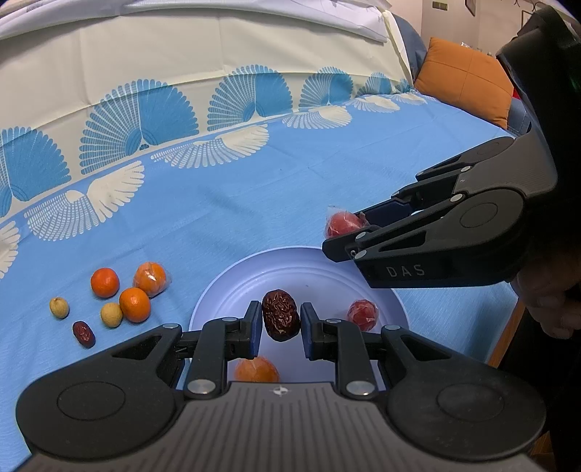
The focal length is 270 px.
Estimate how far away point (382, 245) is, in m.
0.126
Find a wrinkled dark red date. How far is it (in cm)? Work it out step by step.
Location: (281, 318)
Edge pixels: (273, 290), (286, 340)
Apparent span = sqrt((286 - 273)^2 + (340 - 290)^2) = 52 px
Real span: about 3.1 cm
Depth = focal length * real span / apparent span = 270 * 3.1 / 52 = 16.1 cm
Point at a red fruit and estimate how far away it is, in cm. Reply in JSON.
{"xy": [364, 313], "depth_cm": 24.4}
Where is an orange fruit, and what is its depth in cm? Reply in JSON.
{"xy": [134, 300], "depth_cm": 24.5}
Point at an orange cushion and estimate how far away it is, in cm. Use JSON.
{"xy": [467, 79], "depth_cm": 91.8}
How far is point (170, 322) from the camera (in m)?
0.256
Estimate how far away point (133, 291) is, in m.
0.251
